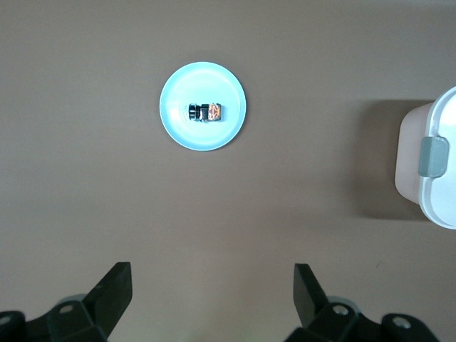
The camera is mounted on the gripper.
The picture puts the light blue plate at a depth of 589 mm.
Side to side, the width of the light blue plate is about 184 mm.
